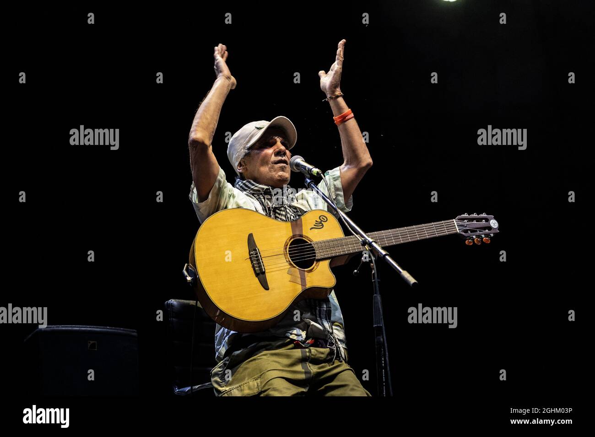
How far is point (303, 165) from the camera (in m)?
3.05
